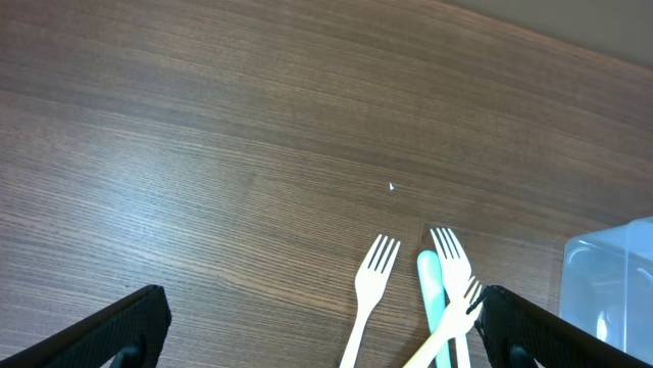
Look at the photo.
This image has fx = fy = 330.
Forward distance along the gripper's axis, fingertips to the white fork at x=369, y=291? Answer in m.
I'd say 0.143 m.
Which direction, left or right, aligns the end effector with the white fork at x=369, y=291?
Right, judging by the image.
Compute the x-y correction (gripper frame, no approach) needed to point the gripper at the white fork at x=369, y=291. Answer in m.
Shift 0.037 m to the right and 0.134 m down.
